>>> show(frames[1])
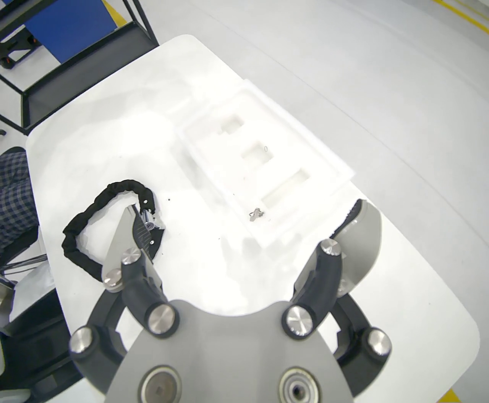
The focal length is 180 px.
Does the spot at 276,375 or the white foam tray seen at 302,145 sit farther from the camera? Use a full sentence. Checking the spot at 276,375 against the white foam tray seen at 302,145, the farther from the camera turns out to be the white foam tray seen at 302,145.
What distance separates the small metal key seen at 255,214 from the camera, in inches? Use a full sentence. The distance from the camera to the small metal key seen at 255,214 is 12.3in.
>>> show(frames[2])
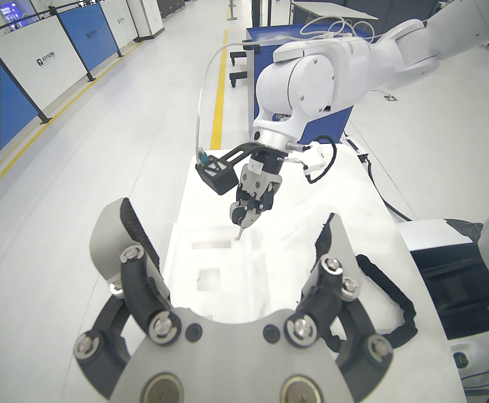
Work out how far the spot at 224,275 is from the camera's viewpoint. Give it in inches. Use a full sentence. The range from the camera to the spot at 224,275 is 15.9in.
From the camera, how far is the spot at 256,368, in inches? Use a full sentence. The depth at the spot at 256,368 is 2.0in.
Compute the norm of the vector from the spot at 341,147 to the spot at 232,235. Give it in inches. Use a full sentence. A string stretched from the spot at 341,147 to the spot at 232,235 would measure 20.9in.
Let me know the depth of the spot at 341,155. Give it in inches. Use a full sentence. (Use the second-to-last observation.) Measured from the camera, the spot at 341,155 is 39.6in away.
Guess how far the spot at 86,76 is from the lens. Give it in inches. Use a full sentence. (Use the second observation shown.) The estimated depth of the spot at 86,76 from the camera is 122.5in.
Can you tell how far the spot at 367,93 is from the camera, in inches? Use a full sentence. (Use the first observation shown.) The photo places the spot at 367,93 at a depth of 44.3in.
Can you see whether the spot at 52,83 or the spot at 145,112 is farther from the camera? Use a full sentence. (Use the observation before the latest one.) Measured from the camera, the farther of the spot at 52,83 and the spot at 145,112 is the spot at 52,83.
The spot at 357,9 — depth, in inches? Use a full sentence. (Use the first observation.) The depth at the spot at 357,9 is 56.5in.
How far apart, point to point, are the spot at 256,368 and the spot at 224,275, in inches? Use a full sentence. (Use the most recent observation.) Going straight from the spot at 256,368 to the spot at 224,275 covers 14.6in.
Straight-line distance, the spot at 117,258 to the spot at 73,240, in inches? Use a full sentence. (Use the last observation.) The vector from the spot at 117,258 to the spot at 73,240 has a length of 62.4in.
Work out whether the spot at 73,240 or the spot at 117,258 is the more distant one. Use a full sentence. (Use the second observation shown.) In terms of distance to the camera, between the spot at 73,240 and the spot at 117,258 the larger belongs to the spot at 73,240.
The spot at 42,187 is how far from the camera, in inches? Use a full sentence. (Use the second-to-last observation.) Along the camera's viewing axis, the spot at 42,187 is 16.8in out.
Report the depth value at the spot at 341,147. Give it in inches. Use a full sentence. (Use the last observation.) The depth at the spot at 341,147 is 25.9in.
